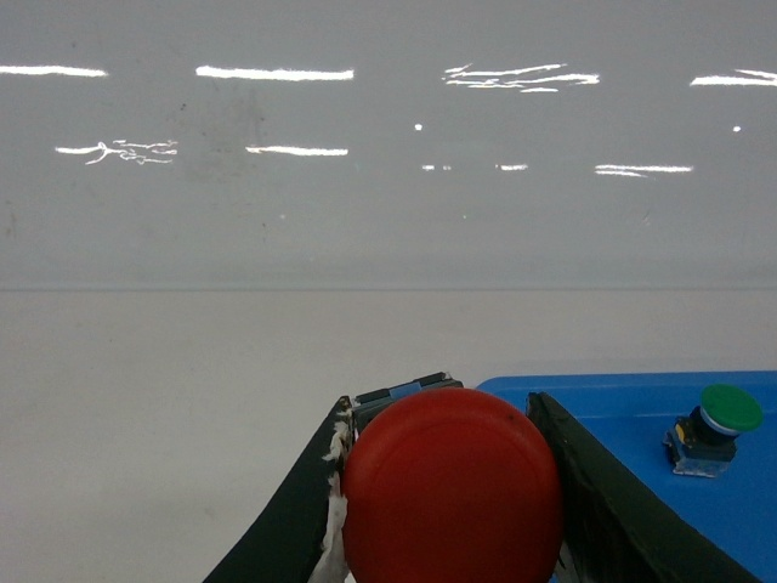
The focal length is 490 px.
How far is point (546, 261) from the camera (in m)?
0.56
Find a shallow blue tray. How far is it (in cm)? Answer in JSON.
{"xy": [627, 409], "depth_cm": 41.0}
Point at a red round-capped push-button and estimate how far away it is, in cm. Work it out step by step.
Pixel: (452, 488)
Edge pixels: (342, 485), (560, 485)
Size in the image = 560 − 342 = 218 px
Physical size ≈ 3.5 cm
Distance = focal length × physical size / size in the image = 490 × 3.5 / 218 = 7.9 cm
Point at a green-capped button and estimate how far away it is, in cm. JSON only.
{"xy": [726, 403], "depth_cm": 33.6}
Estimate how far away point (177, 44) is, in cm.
45.3
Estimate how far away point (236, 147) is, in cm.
49.5
